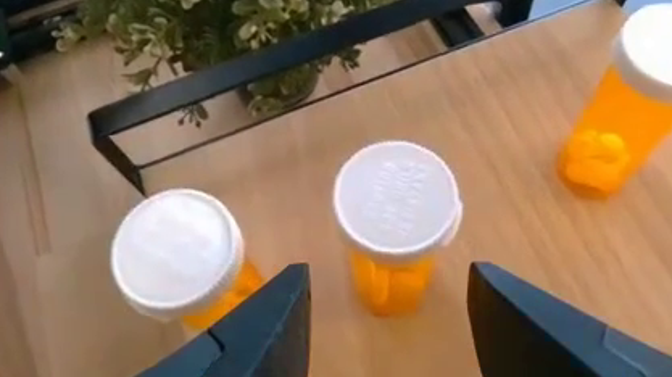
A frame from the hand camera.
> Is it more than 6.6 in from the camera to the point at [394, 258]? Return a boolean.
False
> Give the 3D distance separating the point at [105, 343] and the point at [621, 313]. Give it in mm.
279 mm
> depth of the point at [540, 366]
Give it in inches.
2.9 in
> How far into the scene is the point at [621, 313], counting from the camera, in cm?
15.2 cm
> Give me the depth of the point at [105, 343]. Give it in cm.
31.1 cm
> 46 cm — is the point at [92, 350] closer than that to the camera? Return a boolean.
True
